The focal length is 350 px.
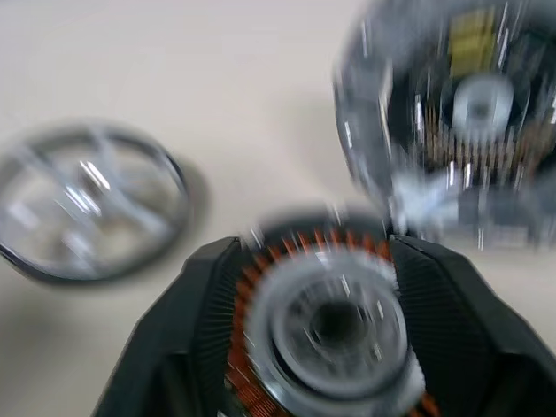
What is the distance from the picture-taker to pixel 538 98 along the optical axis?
0.327ft

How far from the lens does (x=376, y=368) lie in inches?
4.09

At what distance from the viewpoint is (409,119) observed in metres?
0.120

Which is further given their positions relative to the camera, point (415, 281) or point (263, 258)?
point (263, 258)

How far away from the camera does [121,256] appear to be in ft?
0.496

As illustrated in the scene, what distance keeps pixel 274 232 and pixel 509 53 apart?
0.311 feet

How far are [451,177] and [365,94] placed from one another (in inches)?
1.62

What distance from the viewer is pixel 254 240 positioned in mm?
138

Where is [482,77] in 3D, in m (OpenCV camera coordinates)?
(0.061, -0.039, 0.104)

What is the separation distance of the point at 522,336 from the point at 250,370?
0.073m

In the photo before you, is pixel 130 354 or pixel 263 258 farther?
pixel 263 258

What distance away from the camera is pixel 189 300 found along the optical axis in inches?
2.70

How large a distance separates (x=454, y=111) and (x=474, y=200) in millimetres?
31

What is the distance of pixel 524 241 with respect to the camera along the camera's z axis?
0.114 meters

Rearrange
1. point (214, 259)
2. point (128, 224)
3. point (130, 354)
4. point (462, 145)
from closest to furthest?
point (130, 354), point (214, 259), point (462, 145), point (128, 224)

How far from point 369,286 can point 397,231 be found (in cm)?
2.6

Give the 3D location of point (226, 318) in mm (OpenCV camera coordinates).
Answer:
(-13, 27, 86)

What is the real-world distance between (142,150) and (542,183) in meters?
0.164

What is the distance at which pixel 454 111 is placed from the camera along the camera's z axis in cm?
11.2

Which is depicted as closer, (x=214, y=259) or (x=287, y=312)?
(x=214, y=259)

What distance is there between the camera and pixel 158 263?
156 millimetres

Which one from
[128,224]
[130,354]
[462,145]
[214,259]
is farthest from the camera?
[128,224]

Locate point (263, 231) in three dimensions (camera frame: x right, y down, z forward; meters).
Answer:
(-0.006, 0.009, 0.139)
